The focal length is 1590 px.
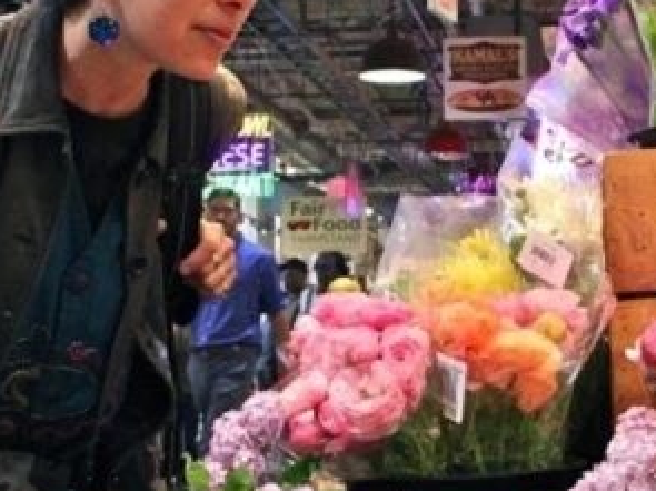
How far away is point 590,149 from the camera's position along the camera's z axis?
6.46 feet

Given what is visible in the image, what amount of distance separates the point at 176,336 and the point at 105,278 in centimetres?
34

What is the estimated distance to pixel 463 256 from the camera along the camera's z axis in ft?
5.41

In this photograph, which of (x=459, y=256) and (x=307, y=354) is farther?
(x=459, y=256)

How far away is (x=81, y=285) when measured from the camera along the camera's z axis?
5.90 ft

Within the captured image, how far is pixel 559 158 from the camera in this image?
2.01m

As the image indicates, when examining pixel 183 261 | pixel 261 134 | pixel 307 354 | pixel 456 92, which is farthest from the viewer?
pixel 261 134

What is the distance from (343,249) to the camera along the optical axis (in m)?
19.0

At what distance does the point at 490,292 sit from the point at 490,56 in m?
10.2

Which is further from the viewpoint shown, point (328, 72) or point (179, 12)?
point (328, 72)

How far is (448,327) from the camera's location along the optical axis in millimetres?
1414

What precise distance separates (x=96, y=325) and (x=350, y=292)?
354mm

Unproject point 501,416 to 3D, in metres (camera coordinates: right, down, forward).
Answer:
(0.16, 0.16, 1.47)

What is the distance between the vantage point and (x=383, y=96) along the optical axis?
1982 cm

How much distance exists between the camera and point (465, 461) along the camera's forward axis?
148 cm

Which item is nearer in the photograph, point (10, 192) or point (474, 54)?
point (10, 192)

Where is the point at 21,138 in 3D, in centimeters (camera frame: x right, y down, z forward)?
(-32, -11, 174)

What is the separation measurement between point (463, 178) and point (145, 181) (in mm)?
21288

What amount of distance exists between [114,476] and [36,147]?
17.4 inches

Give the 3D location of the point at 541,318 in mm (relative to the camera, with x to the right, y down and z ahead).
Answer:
(195, 67, 1447)

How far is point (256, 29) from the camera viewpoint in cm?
1499

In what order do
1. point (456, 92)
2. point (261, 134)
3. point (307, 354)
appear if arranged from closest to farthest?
1. point (307, 354)
2. point (456, 92)
3. point (261, 134)

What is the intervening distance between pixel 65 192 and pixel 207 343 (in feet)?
17.8
